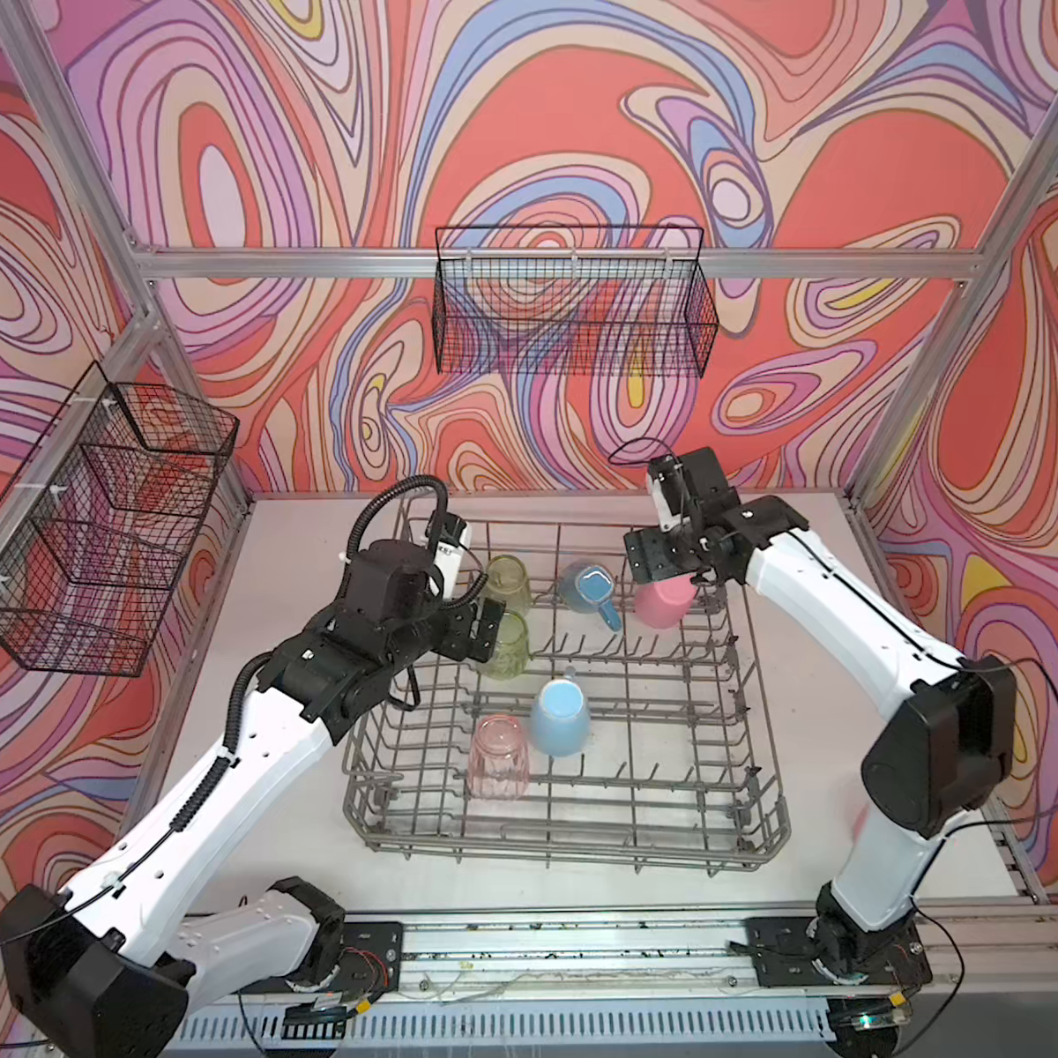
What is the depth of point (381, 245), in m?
0.931
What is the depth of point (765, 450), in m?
1.230
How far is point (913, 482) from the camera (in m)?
1.130
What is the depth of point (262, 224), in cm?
90.1
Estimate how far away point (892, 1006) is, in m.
0.719
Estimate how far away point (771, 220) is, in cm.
92.1
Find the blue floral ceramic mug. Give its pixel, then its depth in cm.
(584, 587), 89.8 cm
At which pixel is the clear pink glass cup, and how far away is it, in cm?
(499, 752), 78.4 cm
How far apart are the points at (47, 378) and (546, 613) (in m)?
0.720
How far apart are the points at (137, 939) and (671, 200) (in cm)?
98.9
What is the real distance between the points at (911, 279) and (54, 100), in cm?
116.5
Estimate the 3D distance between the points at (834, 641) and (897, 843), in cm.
18.3
